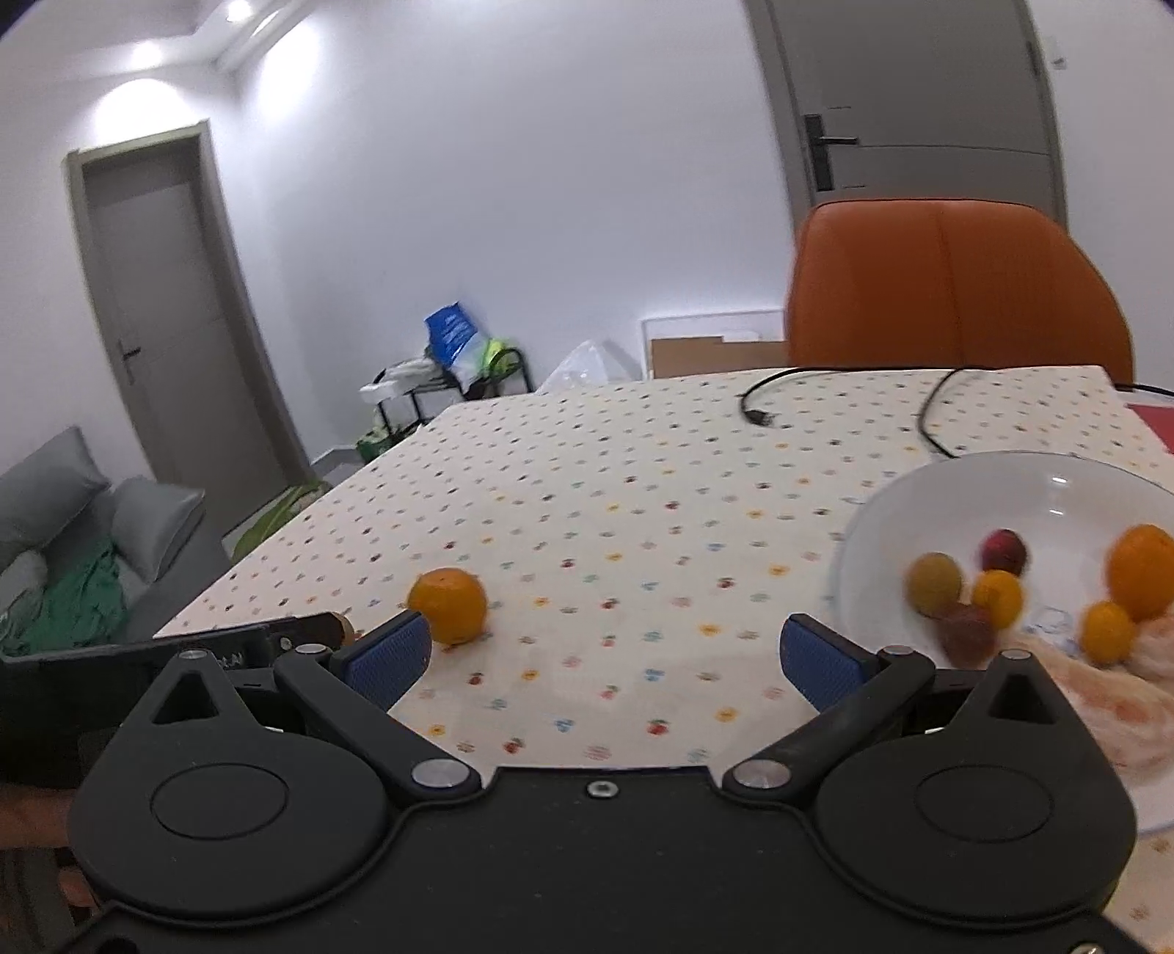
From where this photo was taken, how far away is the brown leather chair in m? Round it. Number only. 0.53
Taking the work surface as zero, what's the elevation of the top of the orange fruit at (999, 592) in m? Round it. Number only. 0.03
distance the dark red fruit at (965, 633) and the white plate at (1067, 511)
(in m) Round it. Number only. 0.11
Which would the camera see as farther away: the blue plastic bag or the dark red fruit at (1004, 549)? blue plastic bag
